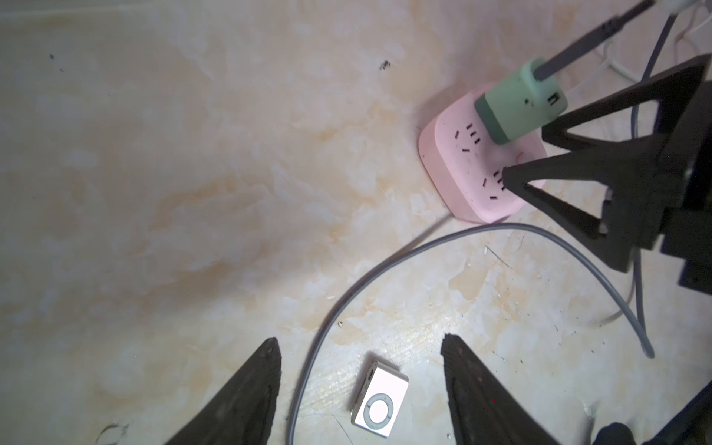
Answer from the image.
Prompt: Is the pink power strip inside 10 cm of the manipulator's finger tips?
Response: No.

